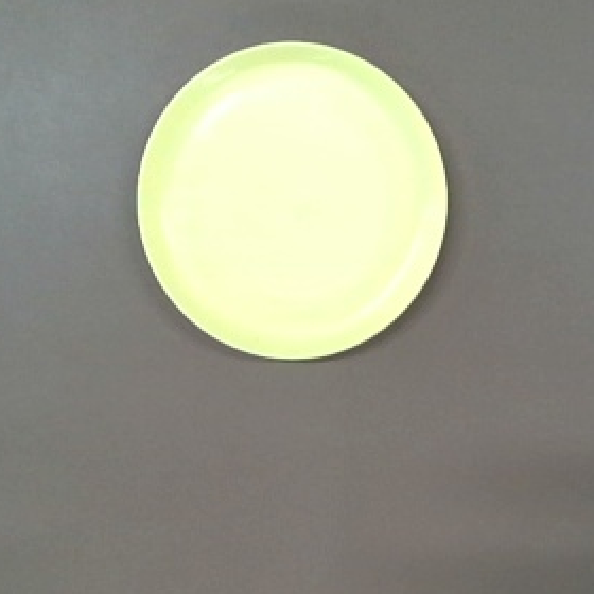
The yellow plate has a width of 185 mm.
